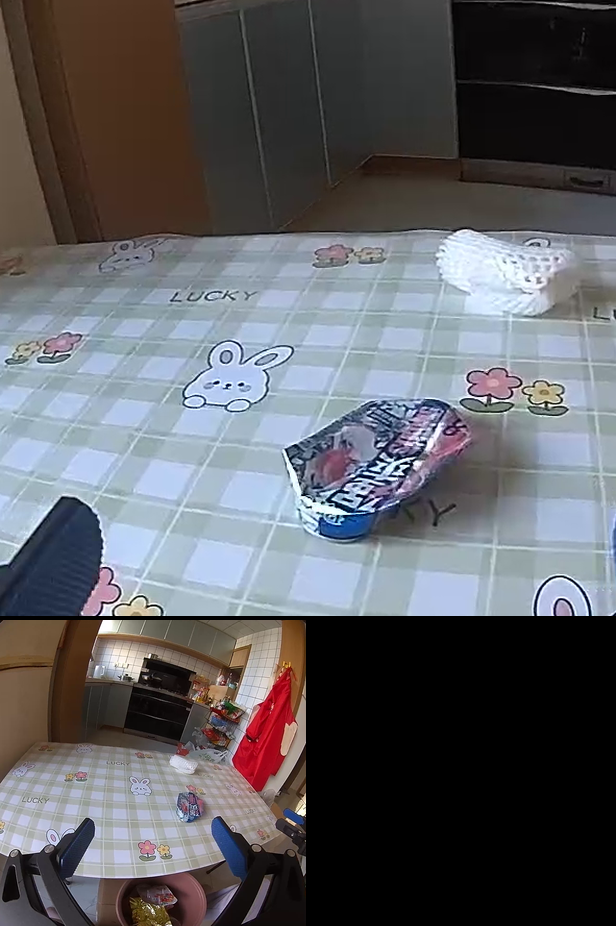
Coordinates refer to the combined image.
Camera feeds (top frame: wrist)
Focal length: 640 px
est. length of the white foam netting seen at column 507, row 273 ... 0.131 meters.
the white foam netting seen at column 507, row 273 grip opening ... 0.065 meters.
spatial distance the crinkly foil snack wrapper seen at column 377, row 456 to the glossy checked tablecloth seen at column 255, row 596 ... 0.115 meters.
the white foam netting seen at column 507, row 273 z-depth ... 0.545 meters.
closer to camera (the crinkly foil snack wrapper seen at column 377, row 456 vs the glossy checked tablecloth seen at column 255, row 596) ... The glossy checked tablecloth.
